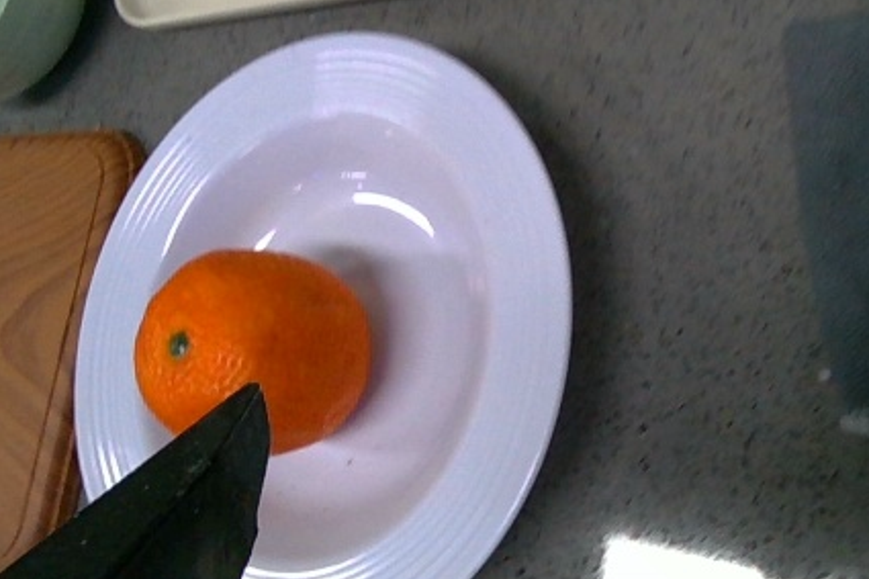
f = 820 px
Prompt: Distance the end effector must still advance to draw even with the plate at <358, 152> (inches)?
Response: Looks like 8.3 inches.

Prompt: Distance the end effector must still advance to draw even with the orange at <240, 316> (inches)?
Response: Looks like 5.0 inches.

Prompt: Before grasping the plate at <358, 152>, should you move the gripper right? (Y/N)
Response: N

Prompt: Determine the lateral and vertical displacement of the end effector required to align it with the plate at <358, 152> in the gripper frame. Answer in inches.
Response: To line the gripper up with the plate at <358, 152> in its own frame, it should move 2.8 inches to the left and 2.5 inches down.

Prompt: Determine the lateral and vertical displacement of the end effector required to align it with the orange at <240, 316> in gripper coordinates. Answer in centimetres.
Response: The gripper should go 9.5 centimetres to the left and 8.1 centimetres down.

